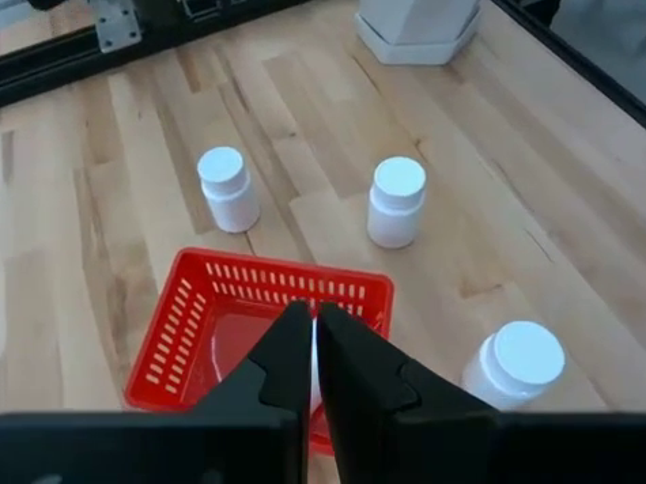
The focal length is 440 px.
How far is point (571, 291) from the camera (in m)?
0.32
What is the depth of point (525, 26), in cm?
47.3
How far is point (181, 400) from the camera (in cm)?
31.4
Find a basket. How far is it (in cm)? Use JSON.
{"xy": [229, 294], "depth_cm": 34.9}
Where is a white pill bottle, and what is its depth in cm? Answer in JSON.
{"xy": [397, 193], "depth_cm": 30.4}
